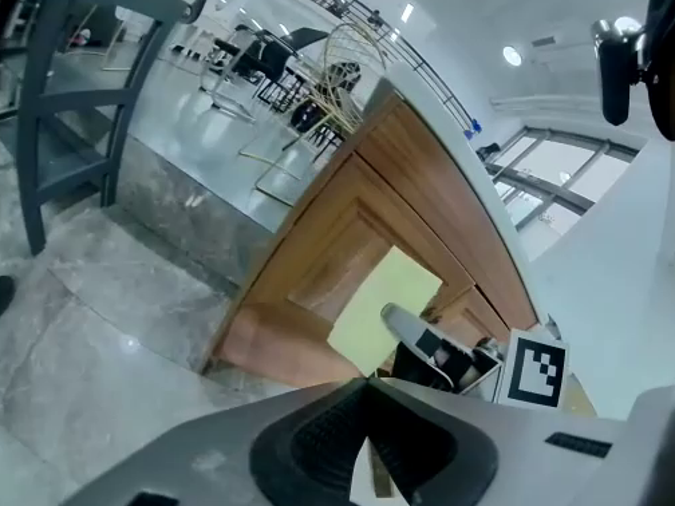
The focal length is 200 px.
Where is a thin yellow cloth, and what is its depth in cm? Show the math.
Position in the image: (398, 280)
Opposite edges: (347, 357), (417, 264)
Apparent size = √((417 − 347)² + (357 − 264)²) = 116 px
True size ≈ 13.5 cm
Distance = focal length × true size ÷ apparent size = 200 × 13.5 ÷ 116 = 23.3 cm
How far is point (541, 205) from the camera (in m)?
2.788
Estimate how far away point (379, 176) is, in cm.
20.6
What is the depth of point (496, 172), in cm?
398.5
